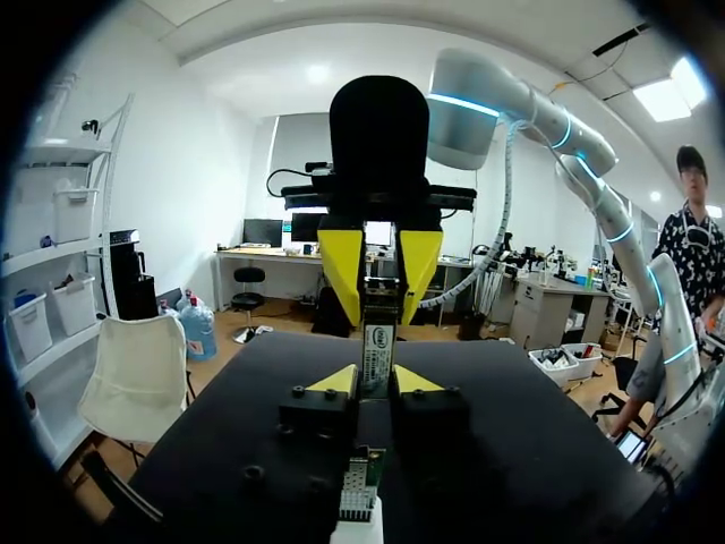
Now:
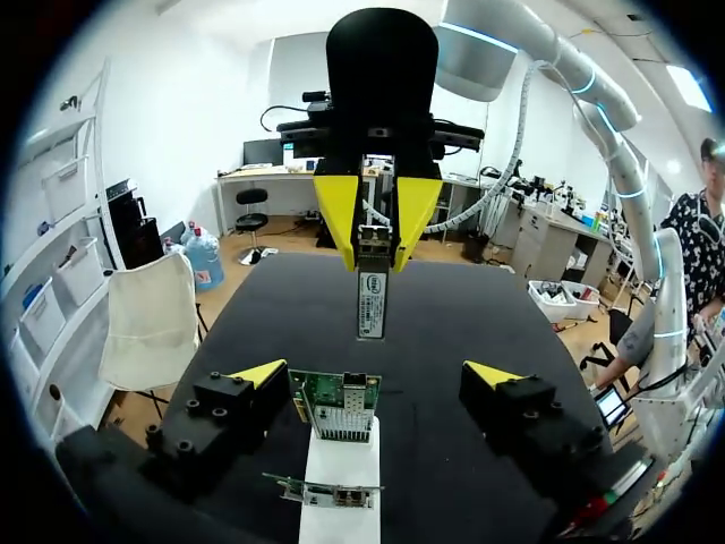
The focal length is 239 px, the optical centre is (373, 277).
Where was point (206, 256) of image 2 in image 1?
[200, 327]
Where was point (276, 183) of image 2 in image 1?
[274, 264]
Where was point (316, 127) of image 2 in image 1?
[319, 192]
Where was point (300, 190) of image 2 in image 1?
[297, 274]
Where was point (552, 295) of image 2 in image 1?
[553, 361]
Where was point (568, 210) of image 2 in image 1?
[560, 274]
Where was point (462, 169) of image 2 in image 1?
[455, 250]
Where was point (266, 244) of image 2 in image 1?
[261, 323]
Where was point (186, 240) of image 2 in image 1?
[181, 308]
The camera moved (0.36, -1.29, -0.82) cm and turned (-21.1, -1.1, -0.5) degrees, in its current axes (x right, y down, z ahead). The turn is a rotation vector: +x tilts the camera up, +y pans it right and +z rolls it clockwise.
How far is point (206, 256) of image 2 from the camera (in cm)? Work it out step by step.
Match in image 1: (200, 327)
Lens distortion: too large to triangulate
Estimated depth ≈ 150.2 cm
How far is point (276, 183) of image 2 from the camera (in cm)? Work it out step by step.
Match in image 1: (274, 264)
Lens distortion: too large to triangulate
Estimated depth ≈ 275.9 cm
